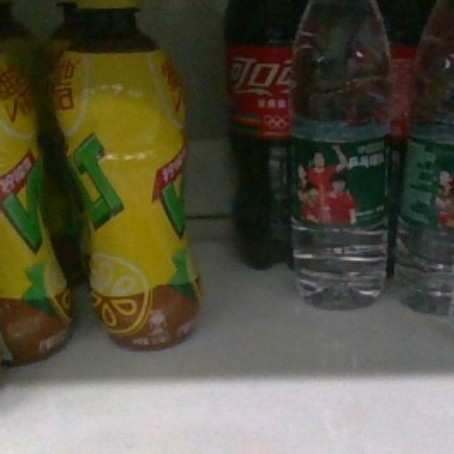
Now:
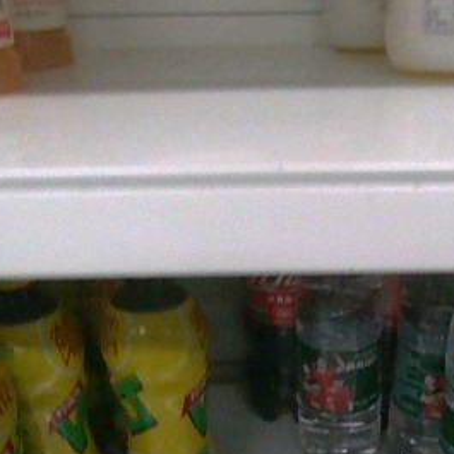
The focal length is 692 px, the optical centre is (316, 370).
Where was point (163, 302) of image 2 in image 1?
[129, 44]
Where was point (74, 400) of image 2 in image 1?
[24, 173]
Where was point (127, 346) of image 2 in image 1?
[84, 96]
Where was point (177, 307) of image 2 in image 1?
[146, 52]
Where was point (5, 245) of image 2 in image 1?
out of view
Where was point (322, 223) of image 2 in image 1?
out of view
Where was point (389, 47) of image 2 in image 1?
out of view
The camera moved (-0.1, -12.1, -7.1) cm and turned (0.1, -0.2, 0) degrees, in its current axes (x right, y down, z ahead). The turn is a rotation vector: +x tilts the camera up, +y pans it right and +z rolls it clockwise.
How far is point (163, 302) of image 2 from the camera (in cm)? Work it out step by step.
Same point in image 1: (129, 44)
Lens distortion: small
With the camera's turn undone = (129, 44) rotated by (-0.1, 0.2, 0) degrees = (132, 46)
Parallax in y = 46 − 302 = -256 px
Pixels from centre = 46 − 370 = -324 px
Depth = (focal length × move down − pixels from centre × move ahead) / parallax = (692 × (-12.1) − (-324) × (-7.1)) / (-256) = (-8373.2 − 2300.4) / (-256) = -10673.6 / (-256) = 41.7 cm
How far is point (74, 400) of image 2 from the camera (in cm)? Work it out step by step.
Same point in image 1: (24, 173)
Lens distortion: small
With the camera's turn undone = (24, 173) rotated by (-0.1, 0.2, 0) degrees = (27, 175)
Parallax in y = 175 − 400 = -225 px
Pixels from centre = 175 − 370 = -195 px
Depth = (focal length × move down − pixels from centre × move ahead) / parallax = (692 × (-12.1) − (-195) × (-7.1)) / (-225) = (-8373.2 − 1384.5) / (-225) = -9757.7 / (-225) = 43.4 cm
